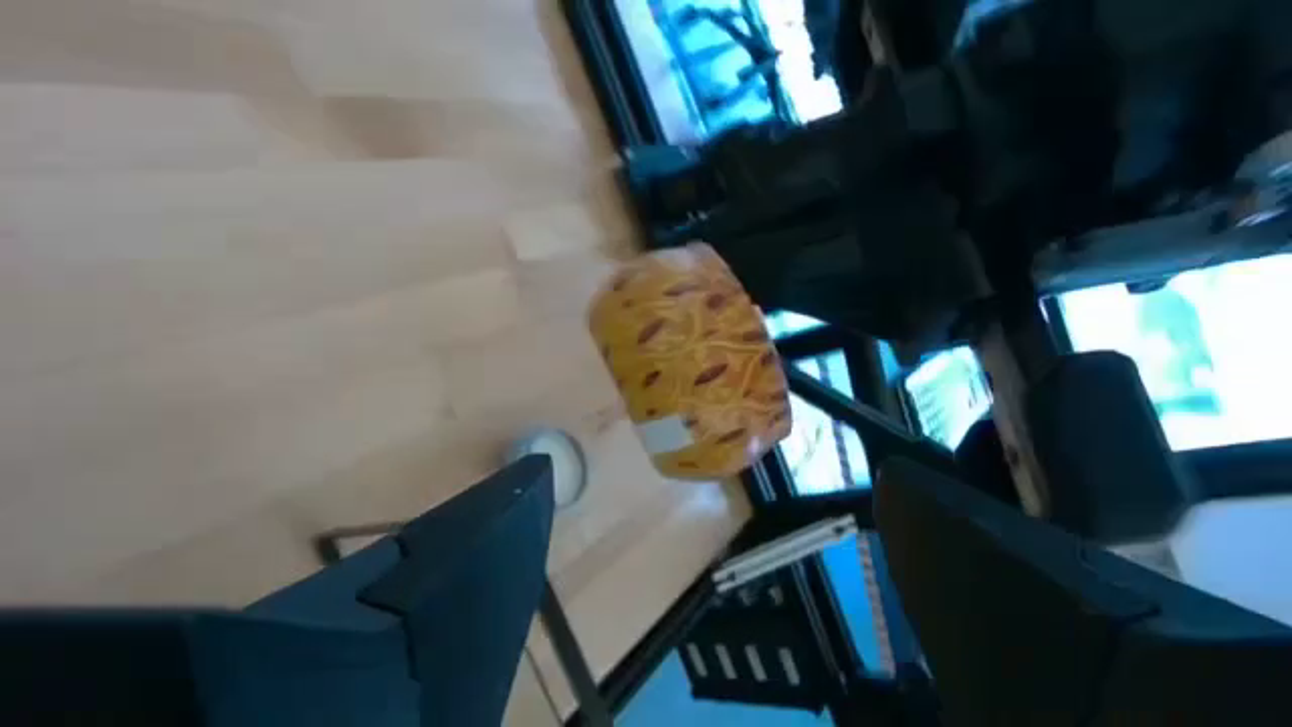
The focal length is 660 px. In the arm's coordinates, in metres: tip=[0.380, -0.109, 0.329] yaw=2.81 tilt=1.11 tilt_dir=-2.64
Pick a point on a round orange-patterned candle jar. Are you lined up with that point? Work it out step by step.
Round orange-patterned candle jar: at (689, 364)
Where the gripper would land if lowered vertically: (96, 573)
Offset right in the image ≈ 0.023 m
Offset up in the image ≈ 0.034 m
Image right, in the arm's axes = (cos(yaw), sin(yaw)) = (cos(2.81), sin(2.81)) = (-0.946, 0.326)
Image up, in the arm's axes = (-sin(yaw), cos(yaw)) = (-0.326, -0.946)
Move = offset right × image right + offset up × image up = 0.023 × (-0.946, 0.326) + 0.034 × (-0.326, -0.946) = (-0.033, -0.025) m
New position = tip + move = (0.380, -0.109) + (-0.033, -0.025) = (0.347, -0.134) m
Distance to move = √((-0.033)² + (-0.025)²) = 0.041 m
Lined up (within 0.02 m)? 0.041 ≥ 0.02, so no
